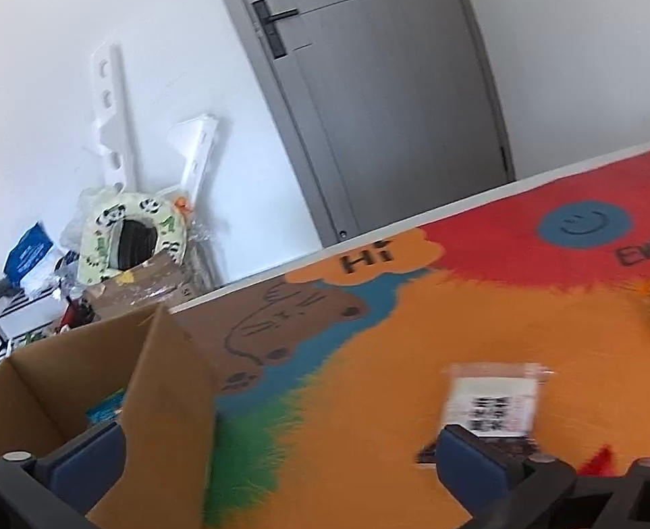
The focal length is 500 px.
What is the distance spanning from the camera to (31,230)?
1.82 meters

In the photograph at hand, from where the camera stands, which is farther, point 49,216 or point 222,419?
point 49,216

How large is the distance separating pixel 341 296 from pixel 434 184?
164.2 centimetres

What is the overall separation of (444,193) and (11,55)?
1828 millimetres

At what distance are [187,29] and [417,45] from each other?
848 millimetres

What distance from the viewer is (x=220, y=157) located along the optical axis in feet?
6.12

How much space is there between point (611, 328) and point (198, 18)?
175.5 centimetres

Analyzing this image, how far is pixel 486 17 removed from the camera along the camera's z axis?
1.63 m

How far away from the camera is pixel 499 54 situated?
167.7 cm

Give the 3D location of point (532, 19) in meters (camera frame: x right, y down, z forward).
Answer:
(0.644, -0.756, 1.325)

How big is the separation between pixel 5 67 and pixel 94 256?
89.4 cm

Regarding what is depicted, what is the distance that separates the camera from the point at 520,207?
1.635 ft

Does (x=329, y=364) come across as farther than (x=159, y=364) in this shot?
Yes

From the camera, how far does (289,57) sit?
1.74 meters

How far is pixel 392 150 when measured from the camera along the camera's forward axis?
193.5cm

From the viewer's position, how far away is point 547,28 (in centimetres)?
126.6

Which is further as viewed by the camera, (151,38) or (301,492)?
(151,38)

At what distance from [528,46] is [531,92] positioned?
0.18 metres

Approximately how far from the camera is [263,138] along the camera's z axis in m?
1.86

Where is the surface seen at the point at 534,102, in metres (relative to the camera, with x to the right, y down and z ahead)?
(0.724, -0.563, 1.573)

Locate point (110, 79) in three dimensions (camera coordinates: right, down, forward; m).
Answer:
(-0.770, -0.698, 1.654)

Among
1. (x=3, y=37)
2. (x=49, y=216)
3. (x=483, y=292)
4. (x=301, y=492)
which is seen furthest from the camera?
(x=49, y=216)

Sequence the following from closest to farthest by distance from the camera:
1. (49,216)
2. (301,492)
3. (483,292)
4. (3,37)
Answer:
(301,492)
(483,292)
(3,37)
(49,216)
